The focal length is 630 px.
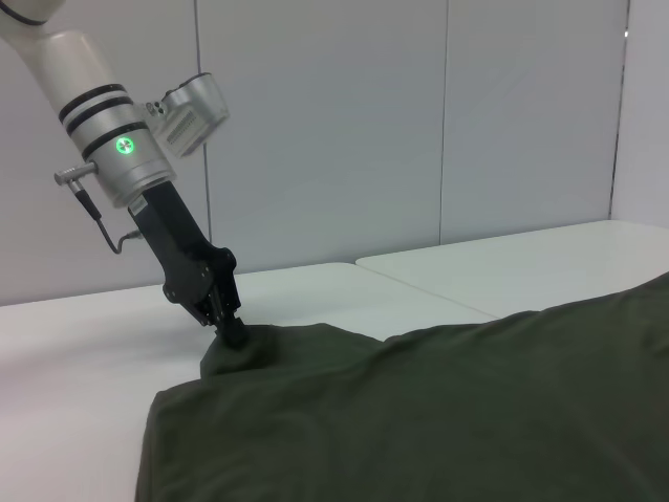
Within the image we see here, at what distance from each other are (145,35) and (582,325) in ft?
1.996

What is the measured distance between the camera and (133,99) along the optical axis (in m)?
0.801

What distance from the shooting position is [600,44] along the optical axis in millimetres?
1141

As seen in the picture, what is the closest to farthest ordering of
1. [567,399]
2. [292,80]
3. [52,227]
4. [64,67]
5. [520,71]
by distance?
1. [567,399]
2. [64,67]
3. [52,227]
4. [292,80]
5. [520,71]

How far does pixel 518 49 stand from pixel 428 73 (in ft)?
0.603

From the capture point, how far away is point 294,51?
2.900ft

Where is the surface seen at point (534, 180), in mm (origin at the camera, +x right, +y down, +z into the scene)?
(358, -126, 1141)

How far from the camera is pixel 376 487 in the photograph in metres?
0.366

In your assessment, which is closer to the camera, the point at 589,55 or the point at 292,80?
the point at 292,80

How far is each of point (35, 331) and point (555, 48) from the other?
3.016ft

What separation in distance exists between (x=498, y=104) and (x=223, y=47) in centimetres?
47.8

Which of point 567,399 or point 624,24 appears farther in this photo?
point 624,24

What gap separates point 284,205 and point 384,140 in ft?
0.626

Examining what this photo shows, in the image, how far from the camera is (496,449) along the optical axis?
0.404 metres

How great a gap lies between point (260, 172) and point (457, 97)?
1.170ft

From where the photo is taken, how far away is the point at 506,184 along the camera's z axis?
43.87 inches

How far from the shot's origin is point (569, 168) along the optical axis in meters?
1.174

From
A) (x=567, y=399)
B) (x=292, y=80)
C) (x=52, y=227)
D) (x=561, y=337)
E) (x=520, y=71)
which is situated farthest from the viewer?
(x=520, y=71)

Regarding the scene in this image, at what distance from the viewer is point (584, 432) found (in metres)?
0.421

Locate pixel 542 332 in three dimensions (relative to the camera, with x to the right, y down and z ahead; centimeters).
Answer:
(20.0, 7.9, 61.2)

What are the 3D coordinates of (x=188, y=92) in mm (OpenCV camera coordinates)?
(-131, -142, 573)

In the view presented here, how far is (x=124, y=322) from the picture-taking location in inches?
27.60
